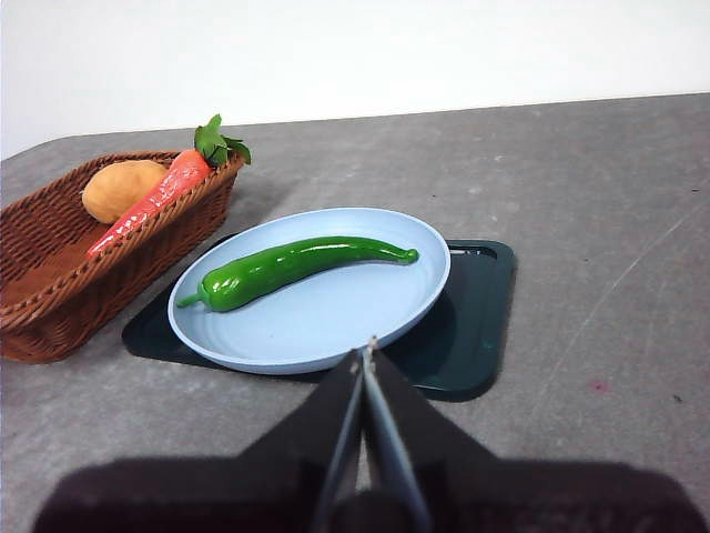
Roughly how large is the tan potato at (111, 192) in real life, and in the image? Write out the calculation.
Actual span ≈ 7.5 cm
Opposite edges: (90, 214), (144, 160)
Span in the image = √((144 − 90)² + (214 − 160)²) = 76 px
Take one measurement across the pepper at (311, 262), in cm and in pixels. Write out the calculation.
Actual span ≈ 14.8 cm
Opposite edges: (195, 293), (387, 243)
Span in the image = √((387 − 195)² + (293 − 243)²) = 198 px
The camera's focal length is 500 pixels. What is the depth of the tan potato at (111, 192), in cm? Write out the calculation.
Depth = focal length × actual span / span in the image = 500 × 7.5 / 76 = 49.3 cm
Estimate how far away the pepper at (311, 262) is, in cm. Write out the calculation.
Depth = focal length × actual span / span in the image = 500 × 14.8 / 198 = 37.4 cm
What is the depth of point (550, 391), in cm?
27.2
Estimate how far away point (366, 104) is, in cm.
77.9
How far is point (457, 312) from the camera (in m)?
0.337
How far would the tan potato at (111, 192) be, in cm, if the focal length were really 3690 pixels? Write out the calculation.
Depth = focal length × actual span / span in the image = 3690 × 7.5 / 76 = 364.1 cm
